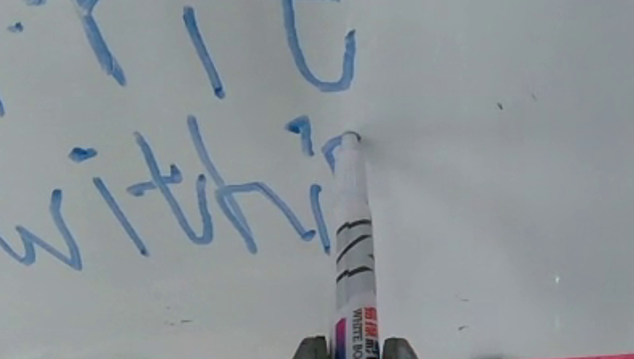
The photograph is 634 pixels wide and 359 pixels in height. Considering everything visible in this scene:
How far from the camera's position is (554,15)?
6.22 inches

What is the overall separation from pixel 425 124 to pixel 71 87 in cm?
9.0

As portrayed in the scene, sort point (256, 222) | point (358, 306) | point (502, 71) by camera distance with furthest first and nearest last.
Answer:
point (256, 222) → point (502, 71) → point (358, 306)

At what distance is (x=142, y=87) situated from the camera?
0.18 m

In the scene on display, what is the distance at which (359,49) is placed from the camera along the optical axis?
16.9cm

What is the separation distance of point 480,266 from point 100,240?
120 millimetres

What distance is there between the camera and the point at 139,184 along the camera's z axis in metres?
0.21

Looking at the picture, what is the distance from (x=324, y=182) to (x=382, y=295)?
0.06 m

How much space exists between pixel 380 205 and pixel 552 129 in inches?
2.11

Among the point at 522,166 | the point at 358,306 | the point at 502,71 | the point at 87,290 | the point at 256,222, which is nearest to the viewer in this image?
the point at 358,306

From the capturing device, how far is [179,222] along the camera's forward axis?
0.22m

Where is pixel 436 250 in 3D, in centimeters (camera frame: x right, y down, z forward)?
(3.8, 2.2, 21.5)

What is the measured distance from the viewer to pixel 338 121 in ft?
0.60

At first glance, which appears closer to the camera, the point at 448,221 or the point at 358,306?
the point at 358,306

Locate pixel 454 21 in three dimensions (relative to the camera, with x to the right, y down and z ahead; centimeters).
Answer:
(3.2, -3.6, 16.2)

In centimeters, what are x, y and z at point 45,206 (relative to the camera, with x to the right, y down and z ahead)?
(-8.0, 0.9, 21.6)

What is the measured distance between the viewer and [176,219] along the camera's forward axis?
0.707 feet

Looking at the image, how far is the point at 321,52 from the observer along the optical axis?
170mm

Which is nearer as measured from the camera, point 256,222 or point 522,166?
point 522,166

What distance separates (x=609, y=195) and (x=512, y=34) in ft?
0.20

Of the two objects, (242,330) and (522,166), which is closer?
(522,166)

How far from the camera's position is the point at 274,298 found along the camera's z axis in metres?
0.24

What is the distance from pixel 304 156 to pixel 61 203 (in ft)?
0.25
